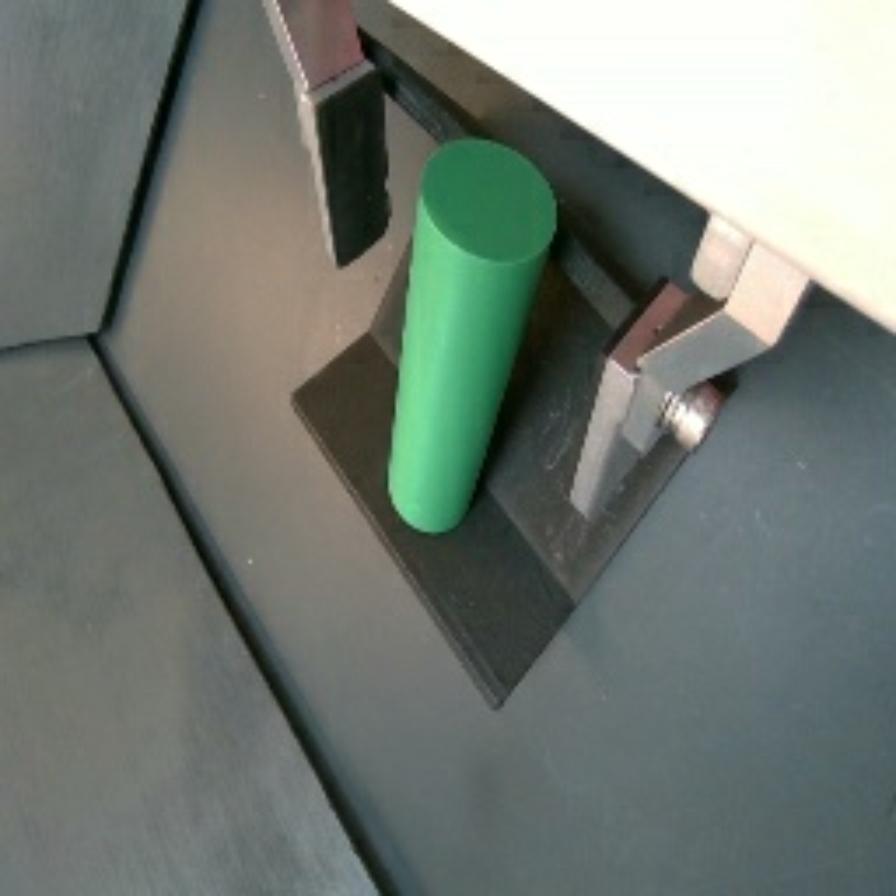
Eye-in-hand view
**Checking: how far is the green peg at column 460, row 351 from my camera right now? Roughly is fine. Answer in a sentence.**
By my estimate, the green peg at column 460, row 351 is 14 cm from the camera.

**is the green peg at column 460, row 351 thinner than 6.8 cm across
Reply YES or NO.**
YES

